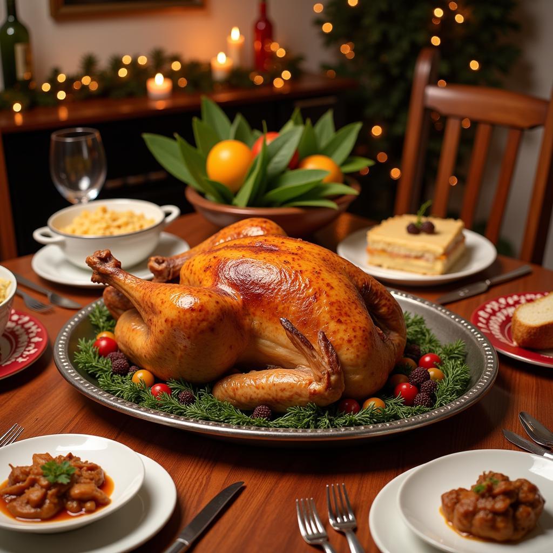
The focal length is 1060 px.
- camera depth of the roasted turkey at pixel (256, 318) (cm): 121
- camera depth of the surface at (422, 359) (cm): 129
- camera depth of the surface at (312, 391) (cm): 115
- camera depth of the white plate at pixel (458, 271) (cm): 160
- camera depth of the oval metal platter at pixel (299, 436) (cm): 111
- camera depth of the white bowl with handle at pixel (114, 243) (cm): 155
